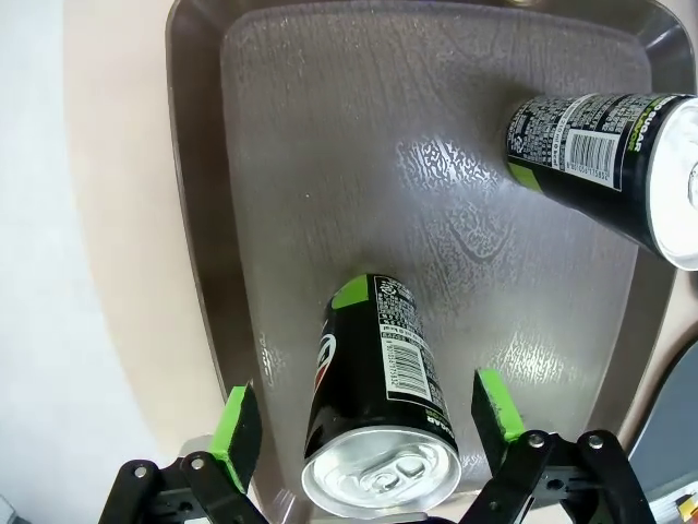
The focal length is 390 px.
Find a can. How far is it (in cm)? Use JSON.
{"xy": [382, 450], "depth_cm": 11.2}
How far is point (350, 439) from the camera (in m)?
0.11
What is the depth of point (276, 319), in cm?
22.7
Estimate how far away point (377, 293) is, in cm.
18.7
